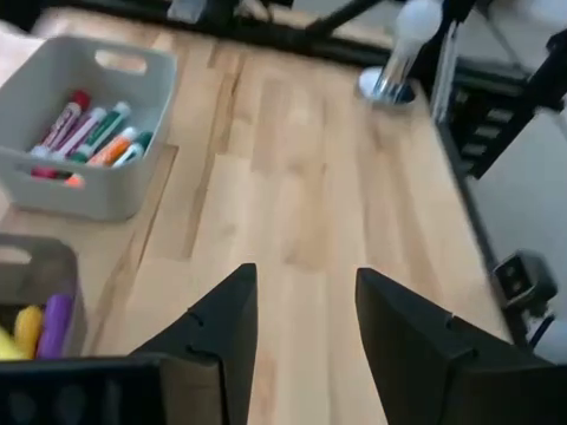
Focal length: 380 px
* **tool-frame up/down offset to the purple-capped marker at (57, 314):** down: 0.133 m
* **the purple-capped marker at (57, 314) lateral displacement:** left: 0.197 m
